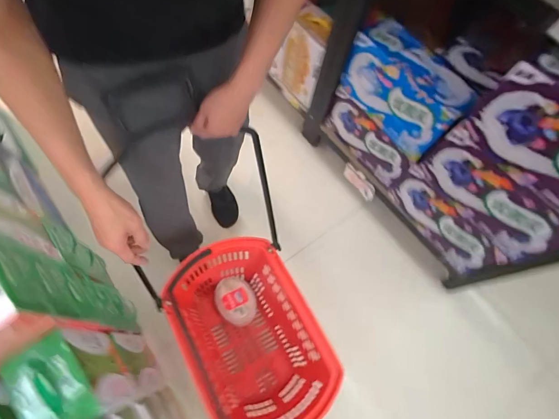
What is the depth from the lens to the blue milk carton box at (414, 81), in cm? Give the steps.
Edge pixels: (354, 40), (450, 126)
Actual span across the view ≈ 37.8 cm
Span in pixels = sqrt((450 - 354)^2 + (126 - 40)^2) = 129 px
Focal length ≈ 330 px
Distance = focal length * actual span / span in pixels = 330 * 37.8 / 129 = 96.7 cm
